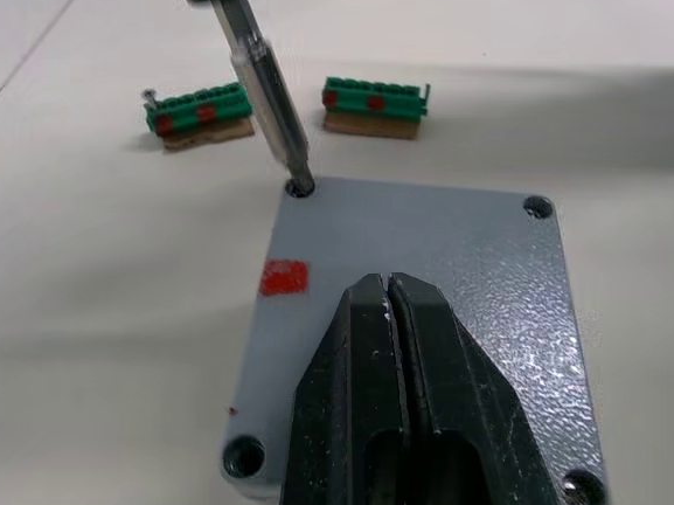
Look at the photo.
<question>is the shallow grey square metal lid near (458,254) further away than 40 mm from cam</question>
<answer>yes</answer>
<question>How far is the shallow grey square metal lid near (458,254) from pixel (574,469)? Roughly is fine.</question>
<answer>50 mm</answer>
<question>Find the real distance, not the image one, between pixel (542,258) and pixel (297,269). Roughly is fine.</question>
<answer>58 mm</answer>
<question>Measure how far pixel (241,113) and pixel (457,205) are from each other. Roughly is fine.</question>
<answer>116 mm</answer>
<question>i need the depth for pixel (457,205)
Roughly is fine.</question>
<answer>118 mm</answer>
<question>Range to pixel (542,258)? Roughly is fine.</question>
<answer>109 mm</answer>
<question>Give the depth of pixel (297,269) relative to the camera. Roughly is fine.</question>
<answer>104 mm</answer>
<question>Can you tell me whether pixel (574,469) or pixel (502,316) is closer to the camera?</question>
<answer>pixel (574,469)</answer>
